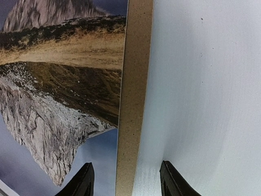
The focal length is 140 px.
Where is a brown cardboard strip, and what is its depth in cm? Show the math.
Pixel: (134, 81)
Edge pixels: (120, 96), (144, 98)
Span in pixels = √((144 - 120)² + (98 - 96)²) = 24 px
True span ≈ 1.5 cm
Distance = focal length · true span / span in pixels = 140 · 1.5 / 24 = 8.8 cm
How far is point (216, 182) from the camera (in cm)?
8.5
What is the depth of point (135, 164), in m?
0.09
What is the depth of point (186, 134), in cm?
8.4
